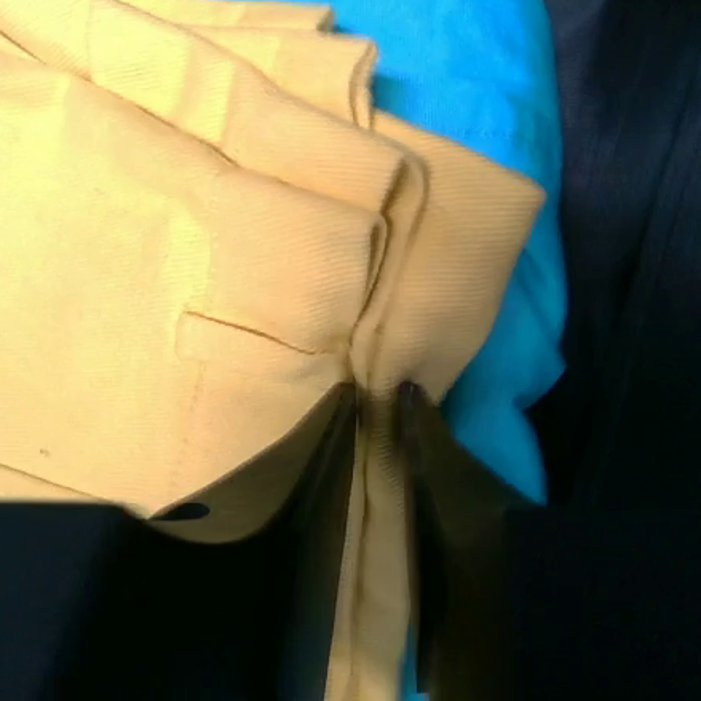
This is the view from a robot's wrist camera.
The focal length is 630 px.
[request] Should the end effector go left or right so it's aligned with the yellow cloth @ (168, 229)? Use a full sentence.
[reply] Relative to the gripper, the yellow cloth @ (168, 229) is on the left.
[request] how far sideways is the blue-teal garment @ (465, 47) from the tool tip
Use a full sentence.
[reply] The TCP must translate sideways to align with the blue-teal garment @ (465, 47), by 0.9 inches to the right.
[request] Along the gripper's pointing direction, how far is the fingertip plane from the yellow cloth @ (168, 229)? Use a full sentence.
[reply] Looking down the gripper's axis, the fingertips are behind the yellow cloth @ (168, 229) by 1.6 inches.
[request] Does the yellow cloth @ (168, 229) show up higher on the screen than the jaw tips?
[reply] Yes.
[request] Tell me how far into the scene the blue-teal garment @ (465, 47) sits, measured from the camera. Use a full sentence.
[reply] From the look of it, the blue-teal garment @ (465, 47) is 6.8 inches from the camera.
